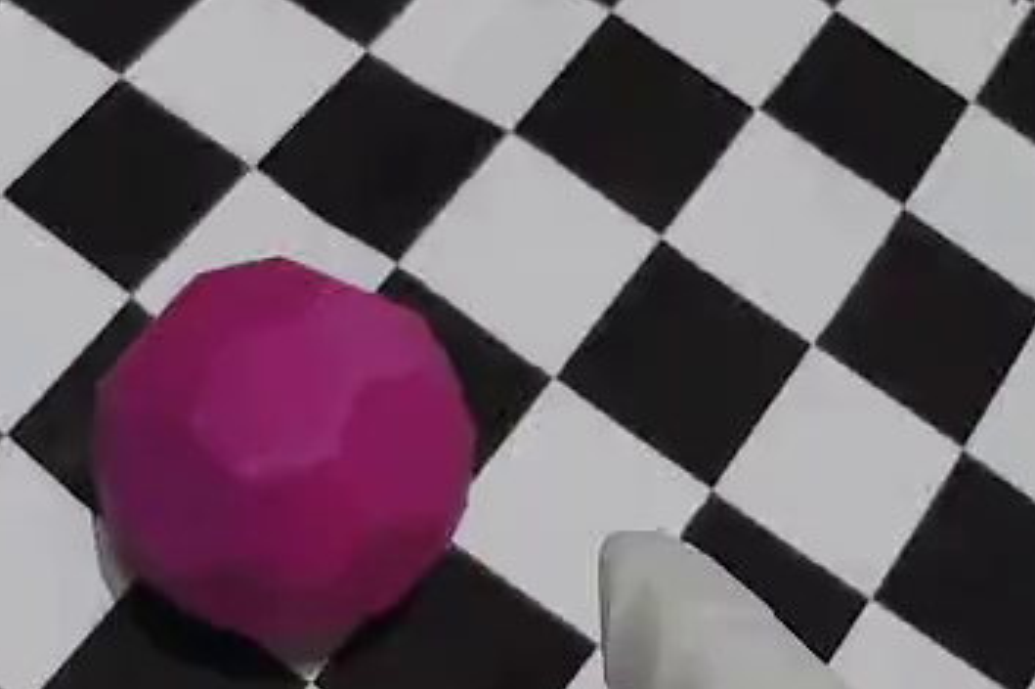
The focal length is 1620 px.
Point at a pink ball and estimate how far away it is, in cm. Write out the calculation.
Pixel: (282, 435)
Endpoints: (105, 383), (456, 523)
Apparent size = √((456 - 105)² + (523 - 383)²) = 378 px
Physical size ≈ 3.3 cm
Distance from the camera = focal length × physical size / apparent size = 1620 × 3.3 / 378 = 14.1 cm
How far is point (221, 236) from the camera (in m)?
0.17
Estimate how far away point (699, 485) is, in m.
0.16
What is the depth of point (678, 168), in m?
0.18
